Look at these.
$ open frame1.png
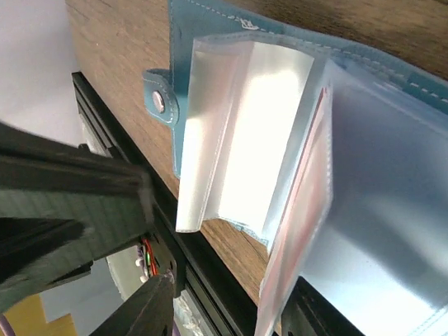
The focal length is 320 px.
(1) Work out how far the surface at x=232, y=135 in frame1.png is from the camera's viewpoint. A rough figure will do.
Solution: 135 millimeters
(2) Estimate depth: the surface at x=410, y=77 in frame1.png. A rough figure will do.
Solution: 84 millimeters
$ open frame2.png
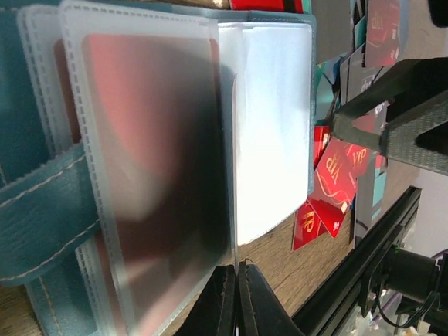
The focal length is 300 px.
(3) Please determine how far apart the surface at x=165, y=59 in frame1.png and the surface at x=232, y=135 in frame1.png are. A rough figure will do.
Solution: 108 millimeters
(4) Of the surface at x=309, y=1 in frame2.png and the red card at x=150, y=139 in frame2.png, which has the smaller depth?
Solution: The red card at x=150, y=139 in frame2.png
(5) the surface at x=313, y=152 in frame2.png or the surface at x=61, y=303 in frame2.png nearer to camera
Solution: The surface at x=61, y=303 in frame2.png
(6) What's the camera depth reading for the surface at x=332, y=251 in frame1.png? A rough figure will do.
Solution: 112 millimeters
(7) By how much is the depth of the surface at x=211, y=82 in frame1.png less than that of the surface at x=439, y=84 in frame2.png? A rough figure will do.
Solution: 64 millimeters
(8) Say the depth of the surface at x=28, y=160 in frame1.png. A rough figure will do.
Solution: 74 millimeters
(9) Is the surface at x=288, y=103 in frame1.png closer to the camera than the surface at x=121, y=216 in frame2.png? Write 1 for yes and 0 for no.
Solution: 0
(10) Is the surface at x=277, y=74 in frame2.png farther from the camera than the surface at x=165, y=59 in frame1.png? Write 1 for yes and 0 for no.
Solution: 0
